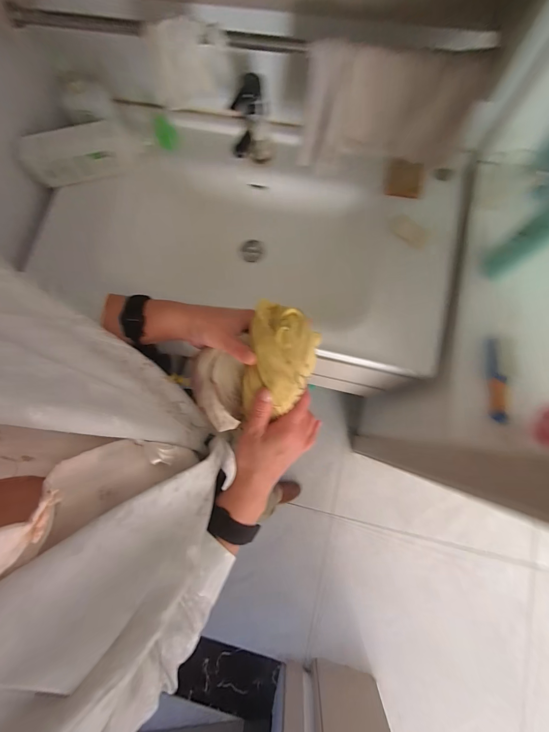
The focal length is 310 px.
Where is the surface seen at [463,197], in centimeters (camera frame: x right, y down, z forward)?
(39.2, -35.0, 64.5)

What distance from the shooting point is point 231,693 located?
1201 millimetres

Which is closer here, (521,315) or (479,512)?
(521,315)

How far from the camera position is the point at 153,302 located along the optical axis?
37.9 centimetres

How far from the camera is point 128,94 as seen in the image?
72.3 cm

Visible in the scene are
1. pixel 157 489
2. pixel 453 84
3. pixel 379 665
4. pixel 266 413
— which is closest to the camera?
pixel 157 489

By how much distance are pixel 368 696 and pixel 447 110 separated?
201.2cm

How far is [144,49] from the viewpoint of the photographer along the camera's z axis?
2.026ft

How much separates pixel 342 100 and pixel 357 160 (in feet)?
0.649

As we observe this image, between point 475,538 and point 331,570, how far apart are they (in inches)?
23.50

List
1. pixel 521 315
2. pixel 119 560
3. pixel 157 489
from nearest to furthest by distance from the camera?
1. pixel 119 560
2. pixel 157 489
3. pixel 521 315

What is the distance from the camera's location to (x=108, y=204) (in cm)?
73.9

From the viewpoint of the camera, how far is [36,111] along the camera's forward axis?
0.709 meters

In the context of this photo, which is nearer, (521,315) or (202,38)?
(202,38)

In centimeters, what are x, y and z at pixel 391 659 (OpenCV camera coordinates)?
(44.9, 112.4, 119.3)

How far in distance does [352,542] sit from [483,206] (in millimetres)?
1253

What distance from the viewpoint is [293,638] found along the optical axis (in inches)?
48.04

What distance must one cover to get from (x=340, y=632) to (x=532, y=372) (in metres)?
1.254

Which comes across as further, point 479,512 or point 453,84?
point 479,512

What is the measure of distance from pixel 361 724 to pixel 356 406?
49.07 inches

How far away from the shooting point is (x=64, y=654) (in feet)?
0.507

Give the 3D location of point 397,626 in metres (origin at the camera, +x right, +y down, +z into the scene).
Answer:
(0.476, 1.009, 1.207)

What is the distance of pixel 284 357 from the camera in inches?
13.17
